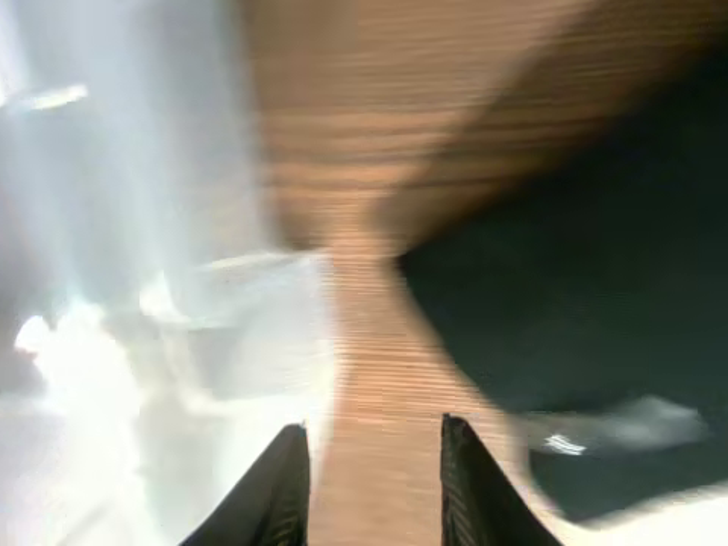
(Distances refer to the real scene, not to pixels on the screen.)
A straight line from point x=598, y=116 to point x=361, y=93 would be 0.085 metres long.
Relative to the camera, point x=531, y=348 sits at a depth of 0.197 metres.
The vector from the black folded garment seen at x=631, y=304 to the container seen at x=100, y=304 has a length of 0.233 metres.
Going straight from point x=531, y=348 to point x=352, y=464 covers 0.101 metres.
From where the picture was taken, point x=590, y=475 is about 0.206 metres away.
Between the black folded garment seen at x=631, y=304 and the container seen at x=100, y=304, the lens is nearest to the black folded garment.
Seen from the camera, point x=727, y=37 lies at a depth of 0.157 metres.
